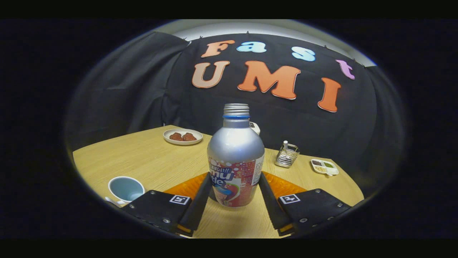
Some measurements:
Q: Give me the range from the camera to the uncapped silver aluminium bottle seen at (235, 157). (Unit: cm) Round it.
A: It's 11 cm away.
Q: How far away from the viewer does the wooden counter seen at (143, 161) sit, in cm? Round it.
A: I'd say 29 cm.
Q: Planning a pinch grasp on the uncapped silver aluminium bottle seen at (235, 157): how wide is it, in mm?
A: I'd estimate 60 mm.
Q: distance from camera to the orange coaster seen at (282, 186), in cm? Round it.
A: I'd say 10 cm.
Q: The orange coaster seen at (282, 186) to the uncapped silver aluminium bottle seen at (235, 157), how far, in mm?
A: ~64 mm
